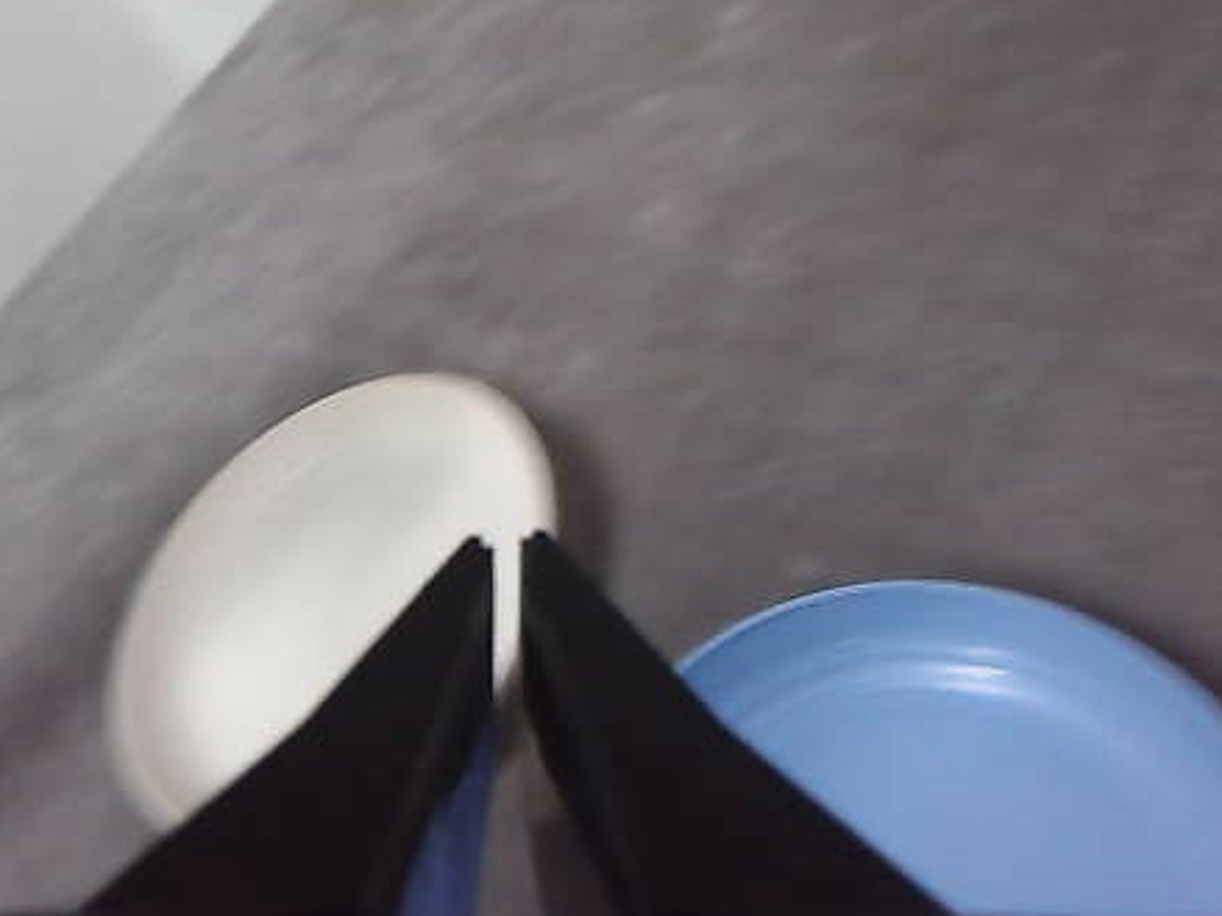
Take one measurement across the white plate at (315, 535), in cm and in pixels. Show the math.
Actual span ≈ 19.8 cm
Edges: (112, 669), (550, 482)
Apparent span = √((550 - 112)² + (669 - 482)²) = 476 px
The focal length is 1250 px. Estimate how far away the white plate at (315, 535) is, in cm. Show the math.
Depth = focal length × actual span / apparent span = 1250 × 19.8 / 476 = 52.0 cm
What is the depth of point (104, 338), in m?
0.737
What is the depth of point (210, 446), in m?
0.624
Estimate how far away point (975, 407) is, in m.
0.426
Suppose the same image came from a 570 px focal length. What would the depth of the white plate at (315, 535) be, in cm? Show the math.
Depth = focal length × actual span / apparent span = 570 × 19.8 / 476 = 23.7 cm
